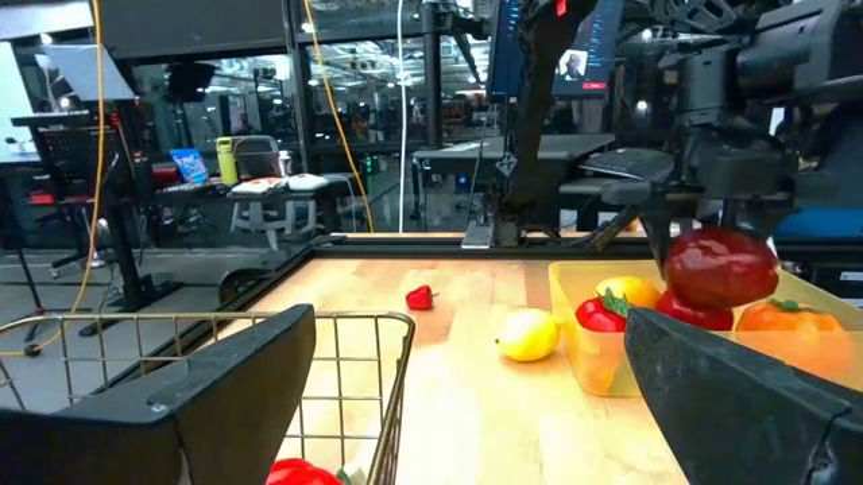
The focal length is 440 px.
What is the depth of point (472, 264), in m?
0.738
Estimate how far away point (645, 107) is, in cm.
300.7
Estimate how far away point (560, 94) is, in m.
1.401
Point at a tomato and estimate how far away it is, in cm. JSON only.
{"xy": [720, 263], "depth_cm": 36.2}
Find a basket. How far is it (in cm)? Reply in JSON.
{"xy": [343, 433], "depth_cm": 33.9}
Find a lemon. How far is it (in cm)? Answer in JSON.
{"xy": [529, 337], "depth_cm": 44.2}
